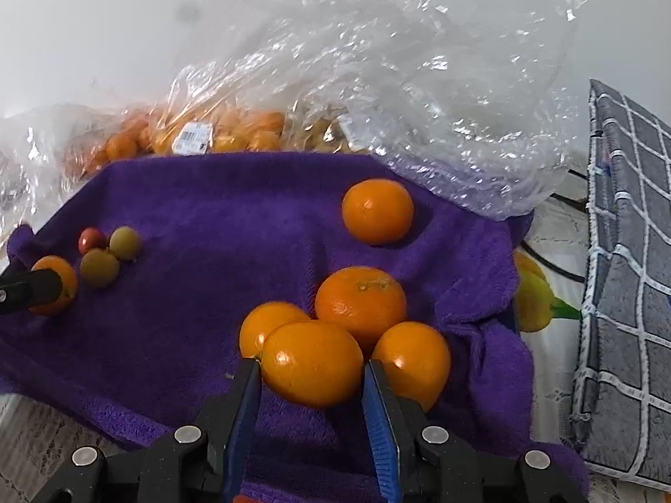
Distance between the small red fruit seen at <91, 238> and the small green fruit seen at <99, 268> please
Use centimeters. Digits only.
4.5

